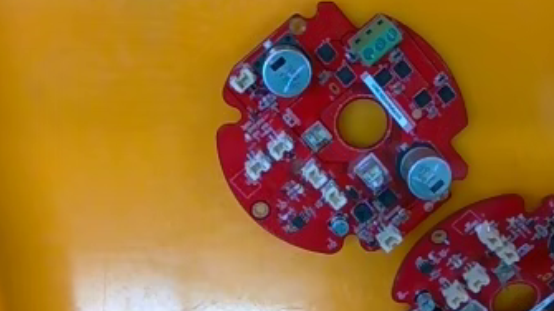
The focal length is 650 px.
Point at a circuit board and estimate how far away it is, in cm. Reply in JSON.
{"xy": [286, 157], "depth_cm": 23.8}
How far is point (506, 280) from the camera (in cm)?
26.1
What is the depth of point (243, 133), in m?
0.23
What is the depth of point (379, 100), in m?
0.24
